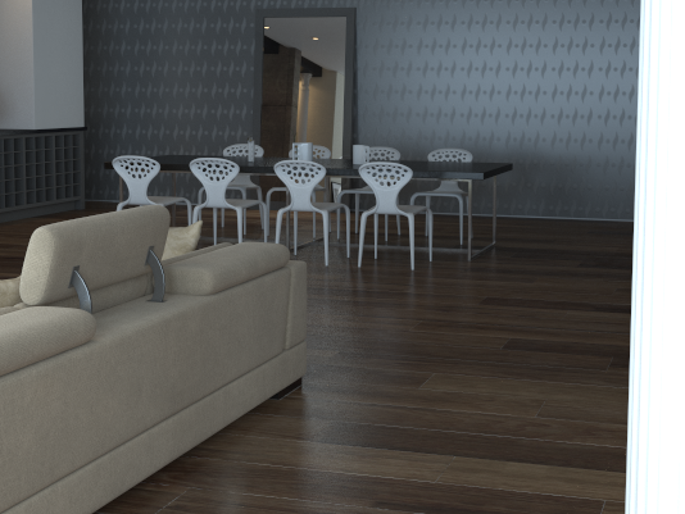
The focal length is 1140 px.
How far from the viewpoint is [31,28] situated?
1192cm

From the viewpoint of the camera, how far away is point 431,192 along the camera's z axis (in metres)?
10.2

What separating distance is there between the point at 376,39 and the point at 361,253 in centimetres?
442

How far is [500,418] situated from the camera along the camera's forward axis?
4844 mm

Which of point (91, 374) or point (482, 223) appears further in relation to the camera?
point (482, 223)

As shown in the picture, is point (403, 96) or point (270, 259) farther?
point (403, 96)

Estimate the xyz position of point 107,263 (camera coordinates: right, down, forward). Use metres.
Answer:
(-0.82, 0.02, 4.04)

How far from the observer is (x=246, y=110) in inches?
520

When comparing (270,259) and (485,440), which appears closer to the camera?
(485,440)

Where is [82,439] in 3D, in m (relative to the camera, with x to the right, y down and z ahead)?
(-0.80, 0.56, 3.62)

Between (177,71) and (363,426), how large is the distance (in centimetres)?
937

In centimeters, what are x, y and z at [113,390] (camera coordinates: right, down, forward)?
(-74, 43, 377)

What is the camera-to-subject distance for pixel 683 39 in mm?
1829

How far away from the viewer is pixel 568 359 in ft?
19.2

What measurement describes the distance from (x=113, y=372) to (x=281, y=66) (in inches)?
374

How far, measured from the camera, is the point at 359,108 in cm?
1275

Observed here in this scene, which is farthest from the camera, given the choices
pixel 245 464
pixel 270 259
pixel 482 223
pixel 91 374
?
pixel 482 223

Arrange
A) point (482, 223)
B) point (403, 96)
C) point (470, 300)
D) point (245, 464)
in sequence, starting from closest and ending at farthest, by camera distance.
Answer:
1. point (245, 464)
2. point (470, 300)
3. point (482, 223)
4. point (403, 96)

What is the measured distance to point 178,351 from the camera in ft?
13.7

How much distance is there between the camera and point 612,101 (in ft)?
38.7

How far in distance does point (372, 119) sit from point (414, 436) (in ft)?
27.6

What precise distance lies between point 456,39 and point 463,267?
13.8 ft

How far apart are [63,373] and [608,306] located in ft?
14.9
